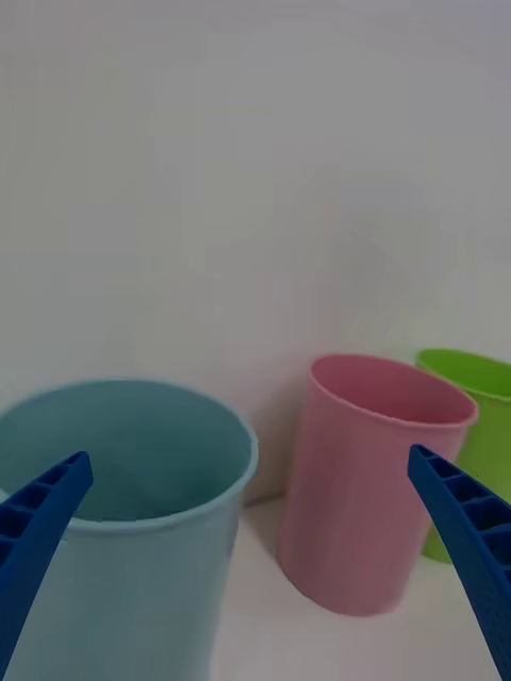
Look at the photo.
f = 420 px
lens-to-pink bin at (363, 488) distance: 37 cm
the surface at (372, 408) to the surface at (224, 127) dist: 34 cm
